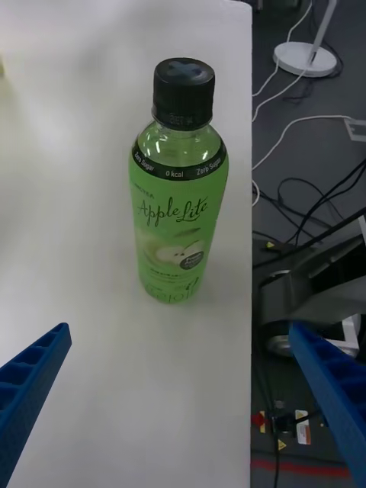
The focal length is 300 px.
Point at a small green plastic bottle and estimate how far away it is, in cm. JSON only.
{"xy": [178, 177], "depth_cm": 16.5}
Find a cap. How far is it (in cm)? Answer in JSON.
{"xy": [181, 94], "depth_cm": 13.9}
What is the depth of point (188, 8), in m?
0.752
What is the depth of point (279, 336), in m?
0.692
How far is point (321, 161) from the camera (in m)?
1.639
